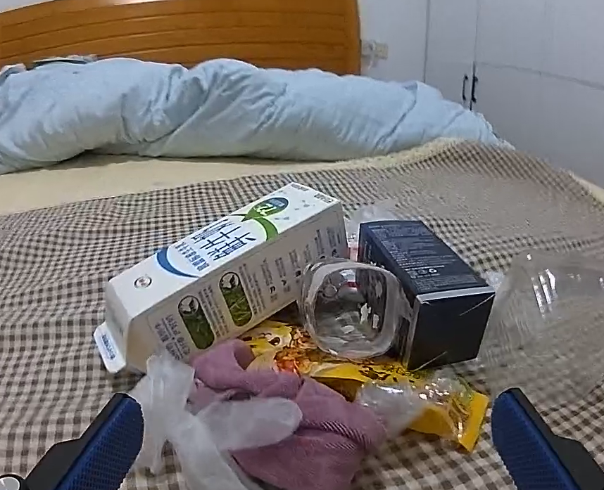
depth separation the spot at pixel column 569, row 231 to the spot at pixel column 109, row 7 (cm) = 106.4
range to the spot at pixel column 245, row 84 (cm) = 98.1
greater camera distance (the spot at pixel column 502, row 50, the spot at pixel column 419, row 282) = spot at pixel column 502, row 50
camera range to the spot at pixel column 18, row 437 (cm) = 22.5
